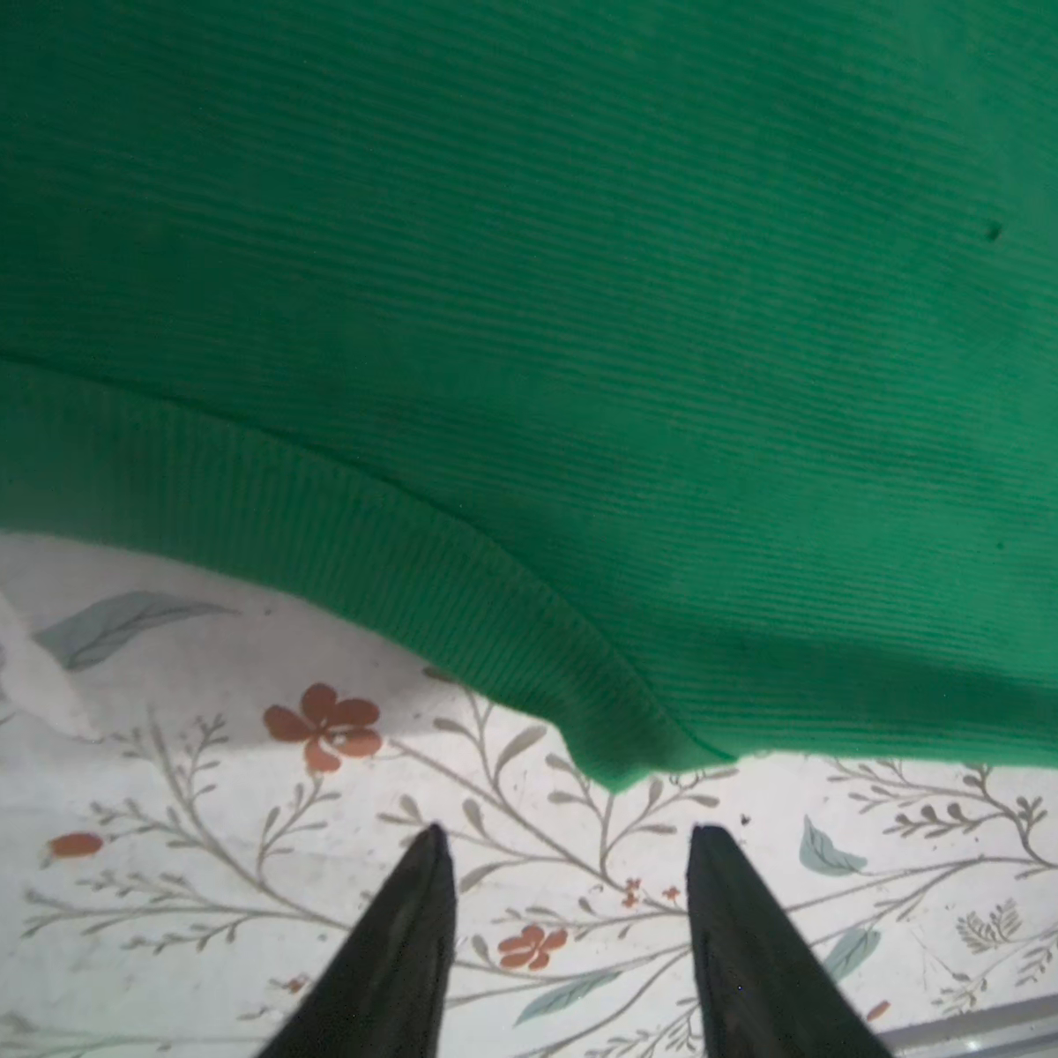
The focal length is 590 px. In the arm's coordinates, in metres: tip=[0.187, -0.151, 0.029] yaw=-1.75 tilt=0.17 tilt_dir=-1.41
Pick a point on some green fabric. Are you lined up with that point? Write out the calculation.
Green fabric: at (818, 376)
Spot straight below the gripper: (551, 739)
Gap right in the picture ≈ 0.041 m
Gap up in the picture ≈ 0.068 m
Picture right, in the arm's axes = (cos(yaw), sin(yaw)) = (cos(-1.75), sin(-1.75)) = (-0.178, -0.984)
Picture up, in the arm's axes = (-sin(yaw), cos(yaw)) = (0.984, -0.178)
Move = gap right × picture right + gap up × picture up = 0.041 × (-0.178, -0.984) + 0.068 × (0.984, -0.178) = (0.060, -0.052) m
Target = tip + move = (0.187, -0.151) + (0.060, -0.052) = (0.247, -0.203) m
Distance to move = √(0.060² + (-0.052)²) = 0.079 m
Lined up (within 0.02 m)? 0.079 ≥ 0.02, so no
